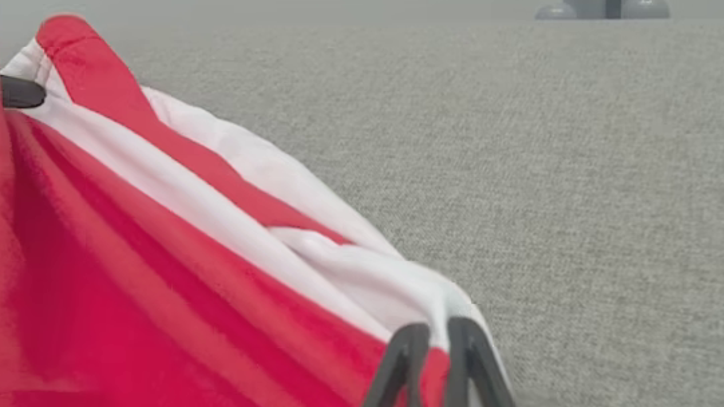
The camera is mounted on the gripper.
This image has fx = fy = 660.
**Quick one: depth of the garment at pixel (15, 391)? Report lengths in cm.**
14.8 cm

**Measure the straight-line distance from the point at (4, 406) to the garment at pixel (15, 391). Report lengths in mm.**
4 mm

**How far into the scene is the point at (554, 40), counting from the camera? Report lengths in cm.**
26.8 cm

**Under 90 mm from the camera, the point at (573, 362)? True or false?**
False

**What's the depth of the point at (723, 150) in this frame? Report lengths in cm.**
18.5 cm

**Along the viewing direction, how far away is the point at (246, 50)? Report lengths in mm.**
328 mm

